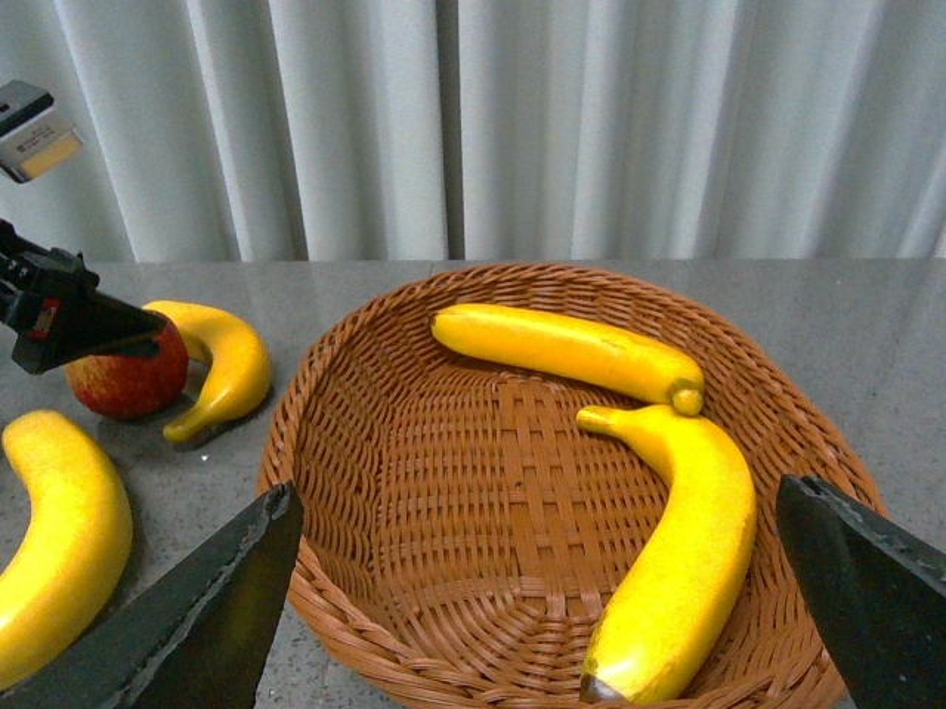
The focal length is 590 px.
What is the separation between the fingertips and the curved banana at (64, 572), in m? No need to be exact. 0.23 metres
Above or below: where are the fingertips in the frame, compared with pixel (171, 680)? above
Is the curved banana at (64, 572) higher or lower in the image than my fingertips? lower
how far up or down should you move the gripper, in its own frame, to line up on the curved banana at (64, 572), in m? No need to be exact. down by 0.12 metres
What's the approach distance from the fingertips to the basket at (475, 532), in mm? 130 millimetres
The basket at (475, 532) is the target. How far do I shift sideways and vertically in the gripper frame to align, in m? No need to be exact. left by 0.01 metres, down by 0.15 metres
